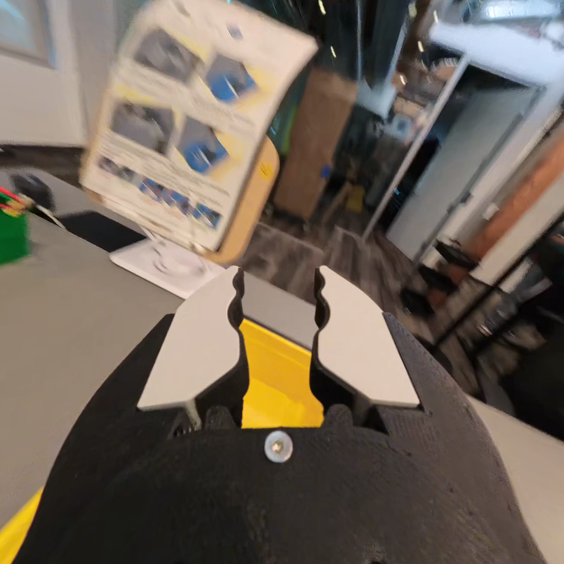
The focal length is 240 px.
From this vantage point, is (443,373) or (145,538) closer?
(145,538)

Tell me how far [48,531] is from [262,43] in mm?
588

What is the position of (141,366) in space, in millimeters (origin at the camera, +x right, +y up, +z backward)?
(-43, -26, -72)

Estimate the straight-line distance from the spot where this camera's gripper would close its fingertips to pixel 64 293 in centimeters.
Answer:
47.3

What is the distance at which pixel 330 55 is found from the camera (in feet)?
16.097

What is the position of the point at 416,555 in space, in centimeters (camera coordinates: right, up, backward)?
(2.1, -4.3, -3.7)

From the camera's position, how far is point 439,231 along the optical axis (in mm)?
3589

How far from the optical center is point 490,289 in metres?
1.475

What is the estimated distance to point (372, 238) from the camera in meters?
4.249

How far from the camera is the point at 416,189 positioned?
13.715 ft

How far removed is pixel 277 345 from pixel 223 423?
325 millimetres

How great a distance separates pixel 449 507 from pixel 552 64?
4.520 meters

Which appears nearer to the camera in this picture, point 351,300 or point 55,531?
point 55,531

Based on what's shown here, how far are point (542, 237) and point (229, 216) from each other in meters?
1.739

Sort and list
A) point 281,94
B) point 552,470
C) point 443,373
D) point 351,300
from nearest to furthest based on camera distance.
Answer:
point 443,373
point 351,300
point 281,94
point 552,470

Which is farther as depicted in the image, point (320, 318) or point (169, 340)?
point (320, 318)

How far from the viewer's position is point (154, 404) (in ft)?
0.204

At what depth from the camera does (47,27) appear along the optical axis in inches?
88.06

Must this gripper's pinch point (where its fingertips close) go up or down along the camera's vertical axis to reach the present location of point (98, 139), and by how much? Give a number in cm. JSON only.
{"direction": "up", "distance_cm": 25.4}

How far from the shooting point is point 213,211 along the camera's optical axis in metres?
0.423

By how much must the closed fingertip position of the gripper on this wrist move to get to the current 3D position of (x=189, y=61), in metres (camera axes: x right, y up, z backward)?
(-0.156, 0.366, -0.255)

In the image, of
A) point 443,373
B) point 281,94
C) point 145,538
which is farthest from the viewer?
point 281,94

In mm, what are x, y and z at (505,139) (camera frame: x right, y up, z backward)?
(2823, 1799, -2990)

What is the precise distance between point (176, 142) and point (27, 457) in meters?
0.468

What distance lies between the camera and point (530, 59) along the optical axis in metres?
2.578

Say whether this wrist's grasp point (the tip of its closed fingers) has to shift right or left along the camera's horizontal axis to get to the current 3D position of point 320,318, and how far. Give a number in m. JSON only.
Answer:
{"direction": "right", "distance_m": 0.018}
